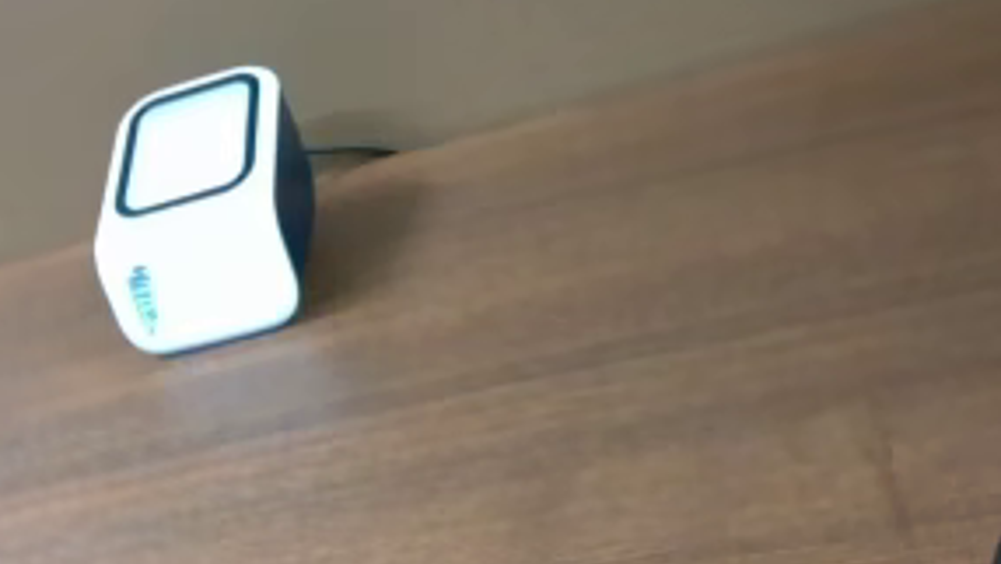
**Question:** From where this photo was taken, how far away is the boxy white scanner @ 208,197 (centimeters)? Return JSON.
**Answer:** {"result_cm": 50.8}

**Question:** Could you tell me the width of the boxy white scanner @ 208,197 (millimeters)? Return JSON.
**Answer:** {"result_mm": 99}

